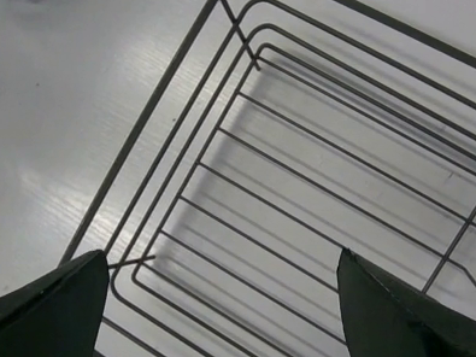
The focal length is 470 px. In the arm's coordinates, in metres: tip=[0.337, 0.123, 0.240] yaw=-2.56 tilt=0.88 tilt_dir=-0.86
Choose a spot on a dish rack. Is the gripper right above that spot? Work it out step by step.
Dish rack: pixel (325, 128)
Where the gripper would land: (280, 226)
Gap right in the image ≈ 0.035 m
Gap up in the image ≈ 0.076 m
Image right, in the arm's axes = (cos(yaw), sin(yaw)) = (cos(-2.56), sin(-2.56)) = (-0.836, -0.549)
Image up, in the arm's axes = (-sin(yaw), cos(yaw)) = (0.549, -0.836)
Move = gap right × image right + gap up × image up = 0.035 × (-0.836, -0.549) + 0.076 × (0.549, -0.836) = (0.012, -0.083) m
New position = tip + move = (0.337, 0.123) + (0.012, -0.083) = (0.349, 0.040) m
Length of the move = √(0.012² + (-0.083)²) = 0.084 m
Lined up (within 0.02 m)? 0.084 ≥ 0.02, so no
